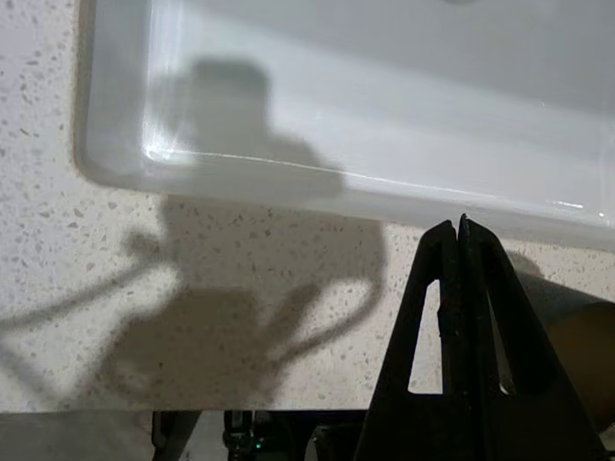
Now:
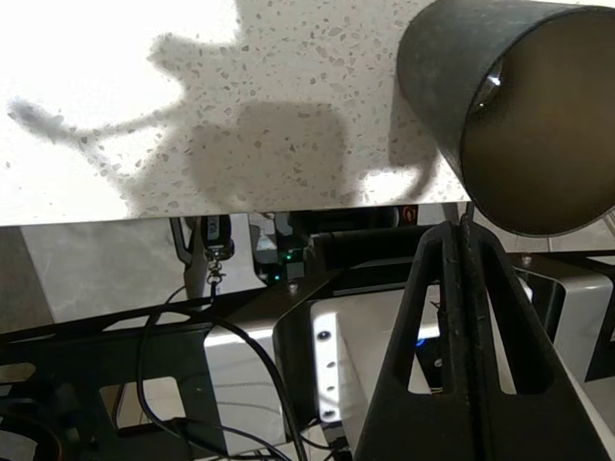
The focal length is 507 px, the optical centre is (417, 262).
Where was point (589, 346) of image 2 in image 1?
out of view
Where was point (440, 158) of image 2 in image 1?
hidden
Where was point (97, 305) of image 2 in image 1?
out of view
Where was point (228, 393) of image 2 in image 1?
out of view
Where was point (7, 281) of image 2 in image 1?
out of view
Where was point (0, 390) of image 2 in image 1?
out of view
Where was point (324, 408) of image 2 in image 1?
out of view
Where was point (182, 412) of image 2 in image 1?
out of view
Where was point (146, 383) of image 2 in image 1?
out of view
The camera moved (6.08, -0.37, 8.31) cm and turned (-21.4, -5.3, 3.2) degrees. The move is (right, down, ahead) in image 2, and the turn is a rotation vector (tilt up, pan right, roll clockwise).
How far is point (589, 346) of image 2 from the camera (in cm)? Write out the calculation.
Same point in image 1: out of view, so can't triangulate
Depth by eye ~ 52.6 cm
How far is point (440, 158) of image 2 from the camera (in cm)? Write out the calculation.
Same point in image 1: hidden, so can't triangulate
Depth by eye ~ 28.7 cm
